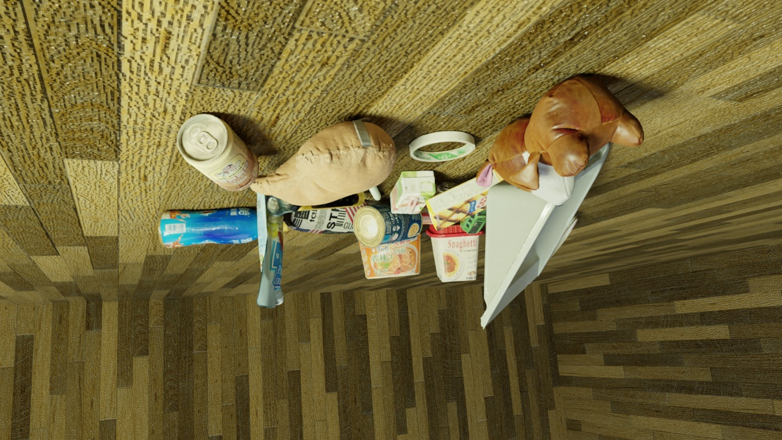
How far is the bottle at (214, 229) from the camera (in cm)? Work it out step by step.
Edge pixels: (159, 229), (257, 225)
True size ≈ 17.6 cm
Size in pixels = √((257 − 159)² + (229 − 225)²) = 98 px
Focal length ≈ 560 px
Distance = focal length × true size / size in pixels = 560 × 17.6 / 98 = 100.6 cm
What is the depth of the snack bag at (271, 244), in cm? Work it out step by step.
Edge pixels: (269, 197), (267, 307)
True size ≈ 17.5 cm
Size in pixels = √((269 − 267)² + (307 − 197)²) = 110 px
Distance = focal length × true size / size in pixels = 560 × 17.5 / 110 = 89.1 cm
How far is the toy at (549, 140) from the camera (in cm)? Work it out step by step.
Edge pixels: (476, 181), (626, 109)
True size ≈ 19.0 cm
Size in pixels = √((626 − 476)² + (181 − 109)²) = 166 px
Distance = focal length × true size / size in pixels = 560 × 19.0 / 166 = 64.1 cm
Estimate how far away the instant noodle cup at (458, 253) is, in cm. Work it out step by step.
Edge pixels: (425, 232), (484, 232)
True size ≈ 12.8 cm
Size in pixels = 484 − 425 = 59 px
Distance = focal length × true size / size in pixels = 560 × 12.8 / 59 = 121.5 cm
